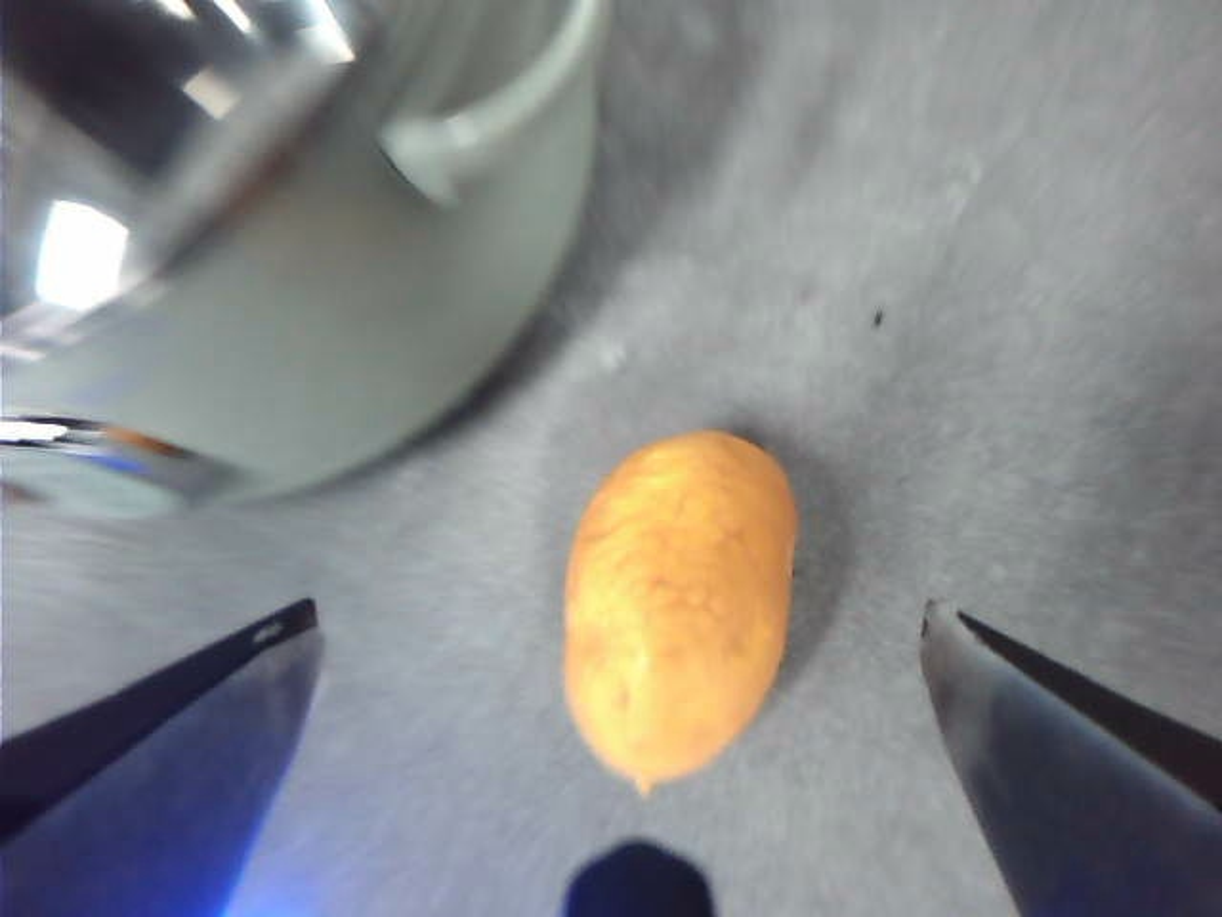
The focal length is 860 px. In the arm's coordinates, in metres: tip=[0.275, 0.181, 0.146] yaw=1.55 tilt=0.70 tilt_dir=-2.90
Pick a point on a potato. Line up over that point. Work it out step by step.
Potato: at (678, 598)
Going straight down, the gripper lands at: (681, 654)
Error right in the image ≈ 0.000 m
Error up in the image ≈ 0.013 m
Image right, in the arm's axes = (cos(yaw), sin(yaw)) = (cos(1.55), sin(1.55)) = (0.021, 1.000)
Image up, in the arm's axes = (-sin(yaw), cos(yaw)) = (-1.000, 0.021)
Move = error right × image right + error up × image up = 0.000 × (0.021, 1.000) + 0.013 × (-1.000, 0.021) = (-0.013, 0.000) m
Target = tip + move = (0.275, 0.181) + (-0.013, 0.000) = (0.262, 0.181) m
Distance to move = √((-0.013)² + 0.000²) = 0.013 m
Lined up to begin with (within 0.02 m)? 0.013 < 0.02, so yes
